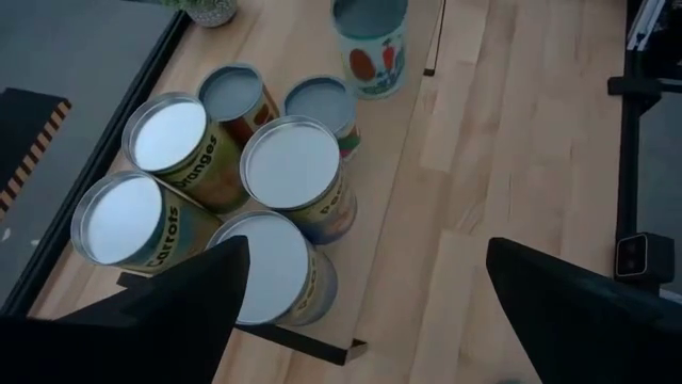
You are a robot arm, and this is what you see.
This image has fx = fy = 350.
The way the silver-topped can located at [321, 99] must go, vertically in the frame, to land at the white-topped can located at [294, 179] is down.
the on-screen vertical direction for getting the silver-topped can located at [321, 99] to the small blue-grey-topped can located at [368, 19] is up
Side of the white-topped can located at [294, 179] the gripper is on (as seen in the image): right
In image terms, to be aligned with the gripper, the silver-topped can located at [321, 99] must travel to the right.
